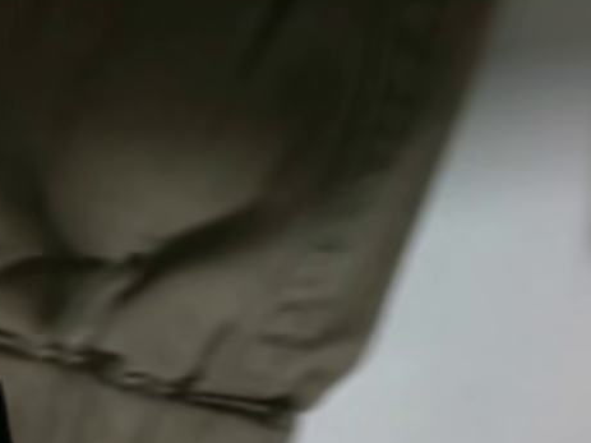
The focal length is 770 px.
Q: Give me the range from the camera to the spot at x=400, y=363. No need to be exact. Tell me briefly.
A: It's 16 centimetres away.
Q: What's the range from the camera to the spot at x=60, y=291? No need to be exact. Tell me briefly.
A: Approximately 15 centimetres.
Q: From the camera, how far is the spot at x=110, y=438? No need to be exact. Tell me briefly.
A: 15 centimetres or so.
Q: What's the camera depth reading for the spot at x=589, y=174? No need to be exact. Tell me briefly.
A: The spot at x=589, y=174 sits about 14 centimetres away.
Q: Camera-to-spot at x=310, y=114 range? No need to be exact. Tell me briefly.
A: About 13 centimetres from the camera.
